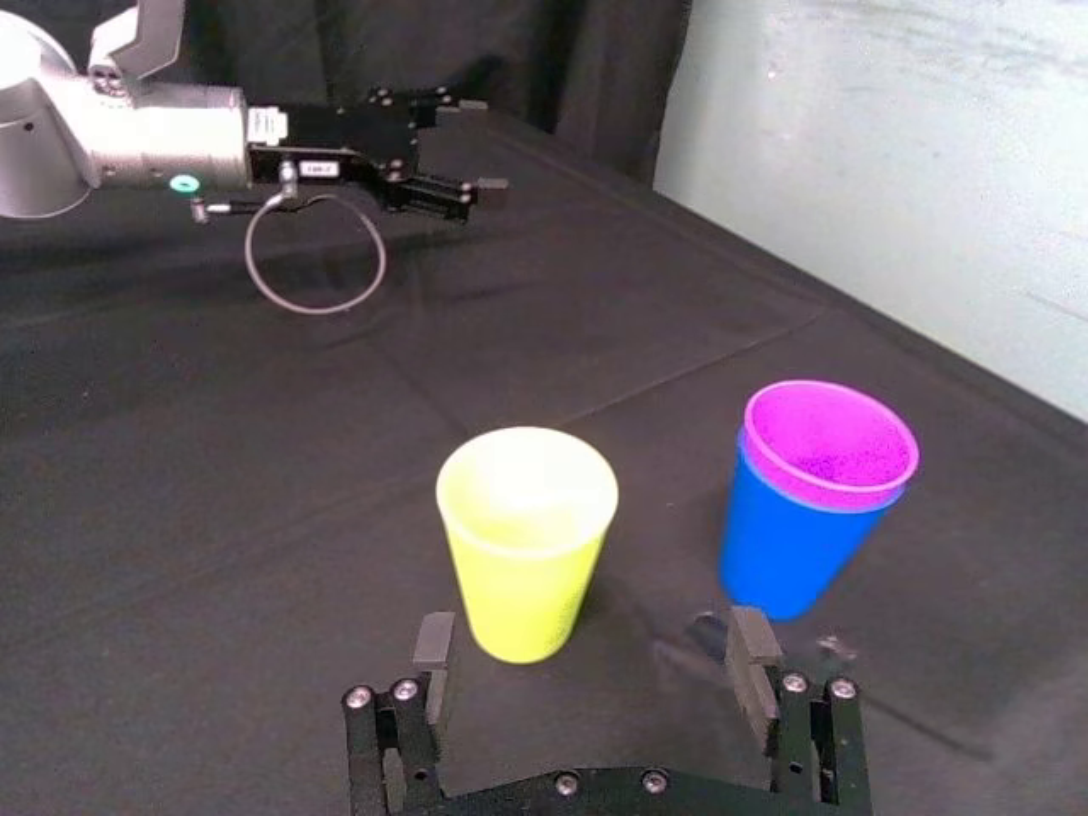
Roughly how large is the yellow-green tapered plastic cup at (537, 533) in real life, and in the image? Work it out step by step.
Physical span ≈ 9.0 cm
Edge pixels: (510, 428), (565, 641)
Span in pixels = √((565 - 510)² + (641 - 428)²) = 220 px
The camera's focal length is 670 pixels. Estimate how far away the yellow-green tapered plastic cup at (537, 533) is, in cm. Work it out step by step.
Distance from the camera = focal length · physical span / span in pixels = 670 · 9.0 / 220 = 27.4 cm
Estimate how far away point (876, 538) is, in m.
0.34
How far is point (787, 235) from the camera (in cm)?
88.9
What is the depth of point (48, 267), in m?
0.50
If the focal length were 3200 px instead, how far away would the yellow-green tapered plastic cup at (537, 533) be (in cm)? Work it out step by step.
Distance from the camera = focal length · physical span / span in pixels = 3200 · 9.0 / 220 = 130.9 cm
